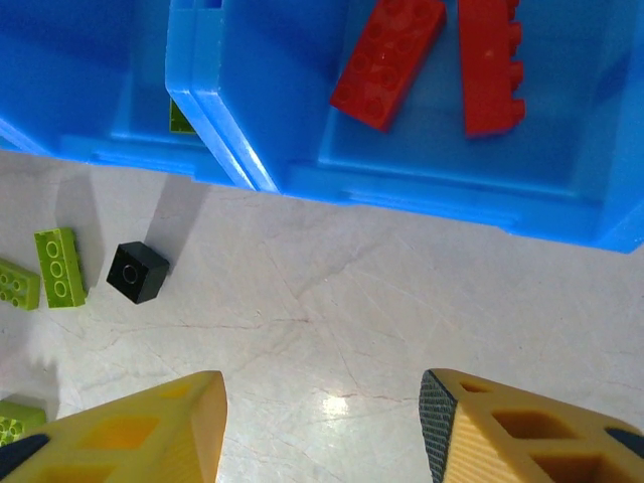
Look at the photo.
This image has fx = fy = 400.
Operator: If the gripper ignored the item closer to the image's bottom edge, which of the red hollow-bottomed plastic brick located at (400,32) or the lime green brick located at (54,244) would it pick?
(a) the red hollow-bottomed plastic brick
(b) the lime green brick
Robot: (a)
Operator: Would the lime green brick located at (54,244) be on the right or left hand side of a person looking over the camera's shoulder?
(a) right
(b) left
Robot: (b)
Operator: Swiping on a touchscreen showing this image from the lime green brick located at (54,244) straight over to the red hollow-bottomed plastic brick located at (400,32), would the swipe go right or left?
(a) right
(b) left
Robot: (a)
